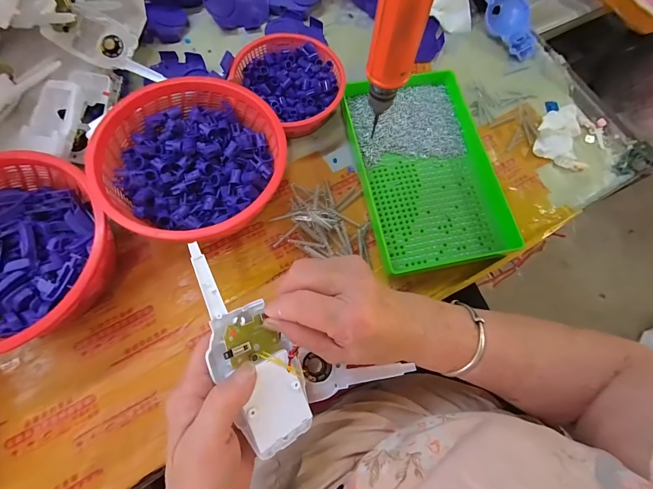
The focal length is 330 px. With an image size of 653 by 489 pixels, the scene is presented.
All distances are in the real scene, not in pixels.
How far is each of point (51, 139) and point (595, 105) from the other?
0.670 m

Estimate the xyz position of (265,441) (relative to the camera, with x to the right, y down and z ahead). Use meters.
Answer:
(-0.044, 0.142, 0.237)

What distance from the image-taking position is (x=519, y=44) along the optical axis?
1.526 feet

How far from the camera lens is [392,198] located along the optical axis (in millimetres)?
387

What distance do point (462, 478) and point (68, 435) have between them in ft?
1.110

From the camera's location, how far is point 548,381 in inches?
10.63

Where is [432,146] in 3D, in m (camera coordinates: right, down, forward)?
(0.130, -0.120, 0.404)

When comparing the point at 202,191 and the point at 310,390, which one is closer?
the point at 310,390

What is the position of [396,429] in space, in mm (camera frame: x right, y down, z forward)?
(65, 172, 307)

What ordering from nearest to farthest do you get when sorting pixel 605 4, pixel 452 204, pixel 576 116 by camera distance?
pixel 452 204 → pixel 576 116 → pixel 605 4

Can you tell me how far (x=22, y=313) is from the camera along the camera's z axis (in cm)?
30.2

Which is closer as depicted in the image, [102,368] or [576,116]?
[102,368]

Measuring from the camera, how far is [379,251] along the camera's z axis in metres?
0.375

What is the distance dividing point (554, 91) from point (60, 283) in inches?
25.18

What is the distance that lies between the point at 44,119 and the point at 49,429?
32.7 centimetres

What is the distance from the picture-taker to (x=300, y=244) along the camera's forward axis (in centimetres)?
36.5

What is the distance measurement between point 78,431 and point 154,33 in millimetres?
480

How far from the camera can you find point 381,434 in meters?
0.305

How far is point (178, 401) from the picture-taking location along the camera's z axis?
0.220 m

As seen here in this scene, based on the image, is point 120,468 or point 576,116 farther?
point 576,116

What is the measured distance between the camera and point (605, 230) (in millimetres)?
1096

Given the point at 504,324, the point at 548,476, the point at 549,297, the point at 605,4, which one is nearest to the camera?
the point at 548,476

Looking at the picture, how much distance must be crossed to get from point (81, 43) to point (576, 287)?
53.60 inches
